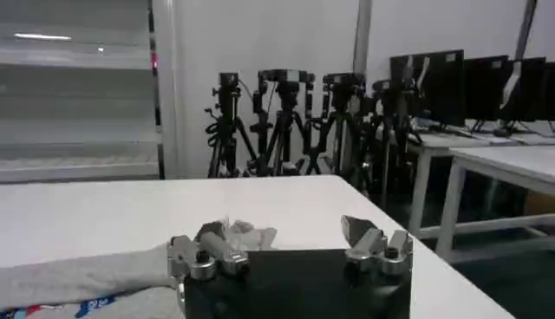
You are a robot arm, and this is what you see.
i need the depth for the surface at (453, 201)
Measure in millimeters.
About 1153 mm from the camera.

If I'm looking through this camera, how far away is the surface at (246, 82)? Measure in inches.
64.0 in or so.

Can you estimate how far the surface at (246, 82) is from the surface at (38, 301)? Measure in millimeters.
1465 mm or so.

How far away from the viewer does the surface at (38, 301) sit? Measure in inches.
It's 11.5 in away.

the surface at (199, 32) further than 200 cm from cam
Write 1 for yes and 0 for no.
0

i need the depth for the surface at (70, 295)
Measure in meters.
Roughly 0.302 m from the viewpoint.

